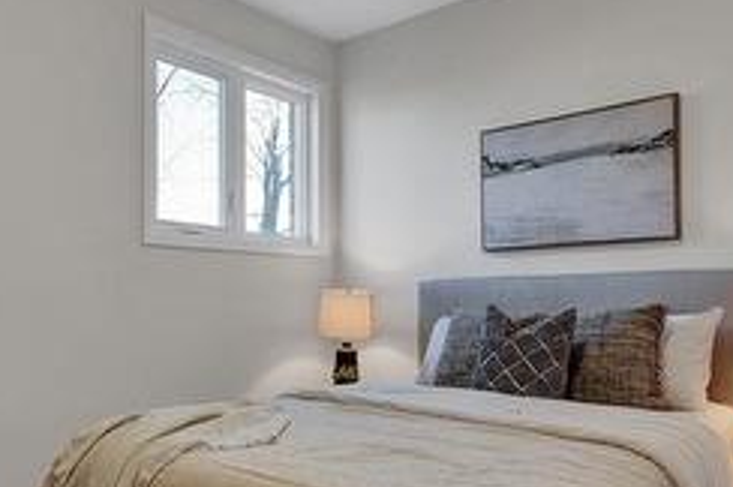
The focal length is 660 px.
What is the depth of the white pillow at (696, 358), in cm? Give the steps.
Opposite edges: (696, 311), (677, 409)
Physical size: about 36.9 cm
Size in the image = sqrt((696 - 677)^2 + (409 - 311)^2) = 100 px
Distance = focal length * physical size / size in the image = 660 * 36.9 / 100 = 243.5 cm
